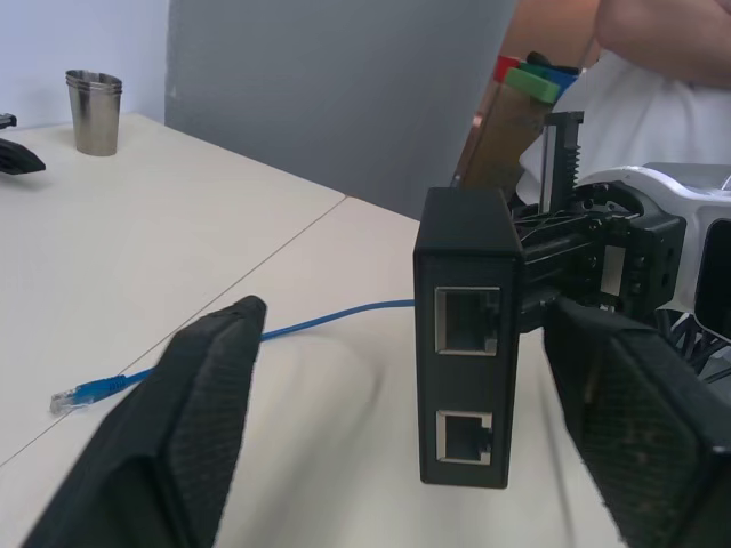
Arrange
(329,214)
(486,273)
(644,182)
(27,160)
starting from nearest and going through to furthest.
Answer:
(486,273) → (644,182) → (27,160) → (329,214)

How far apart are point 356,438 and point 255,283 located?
19.7 centimetres

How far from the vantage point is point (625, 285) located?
15.3cm

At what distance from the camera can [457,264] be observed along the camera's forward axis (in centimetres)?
9.8

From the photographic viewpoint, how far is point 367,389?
1.126 ft

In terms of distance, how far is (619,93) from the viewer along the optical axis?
32.68 inches

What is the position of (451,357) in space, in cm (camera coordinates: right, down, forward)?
(2.0, 1.9, 10.4)

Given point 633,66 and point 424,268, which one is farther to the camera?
point 633,66

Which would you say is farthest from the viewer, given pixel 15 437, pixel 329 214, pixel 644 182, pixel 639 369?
pixel 329 214

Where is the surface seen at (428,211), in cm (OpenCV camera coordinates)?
(1.7, -1.8, 12.4)

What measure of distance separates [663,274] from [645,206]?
0.085 feet

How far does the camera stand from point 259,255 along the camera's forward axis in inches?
19.46

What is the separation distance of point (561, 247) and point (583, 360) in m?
0.082

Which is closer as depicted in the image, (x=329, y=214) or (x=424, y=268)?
(x=424, y=268)

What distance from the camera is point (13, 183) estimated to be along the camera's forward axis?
1.662 ft

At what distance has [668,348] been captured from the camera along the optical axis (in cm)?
6.8

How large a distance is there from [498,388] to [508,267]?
0.095ft

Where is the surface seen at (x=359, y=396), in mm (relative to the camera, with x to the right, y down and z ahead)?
(-6, 91, 335)

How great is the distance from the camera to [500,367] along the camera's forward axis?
0.102 m

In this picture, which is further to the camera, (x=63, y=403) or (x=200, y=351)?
(x=63, y=403)

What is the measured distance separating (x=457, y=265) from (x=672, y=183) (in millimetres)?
115

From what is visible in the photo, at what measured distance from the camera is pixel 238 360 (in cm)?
8.3

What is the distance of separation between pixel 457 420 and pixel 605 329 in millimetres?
47
